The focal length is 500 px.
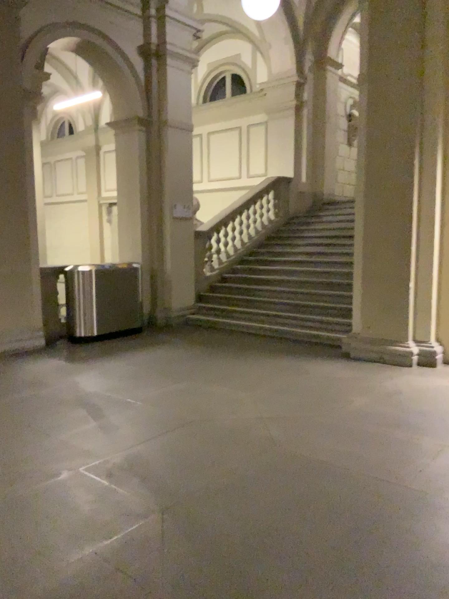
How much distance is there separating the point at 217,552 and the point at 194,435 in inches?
51.6

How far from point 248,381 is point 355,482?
78.5 inches

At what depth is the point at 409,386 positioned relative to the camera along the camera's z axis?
14.8 ft

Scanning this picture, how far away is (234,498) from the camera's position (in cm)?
262

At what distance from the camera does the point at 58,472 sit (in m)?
2.92

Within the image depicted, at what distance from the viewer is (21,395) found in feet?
14.2

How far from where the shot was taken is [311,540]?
88.8 inches

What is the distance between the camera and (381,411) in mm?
3898

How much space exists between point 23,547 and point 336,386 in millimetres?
3040

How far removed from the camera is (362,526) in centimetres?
237

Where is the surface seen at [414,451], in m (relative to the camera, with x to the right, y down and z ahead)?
(1.22, 1.01, 3.19)

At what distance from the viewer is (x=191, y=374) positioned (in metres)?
4.93

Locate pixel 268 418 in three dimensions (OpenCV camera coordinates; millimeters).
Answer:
(344, 954, 3781)

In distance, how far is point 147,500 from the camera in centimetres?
261

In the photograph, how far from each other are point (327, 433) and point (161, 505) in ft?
4.63

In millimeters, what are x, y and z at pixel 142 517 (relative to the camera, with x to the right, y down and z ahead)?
(-398, 1102, 2453)

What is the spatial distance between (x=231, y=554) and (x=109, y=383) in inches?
107
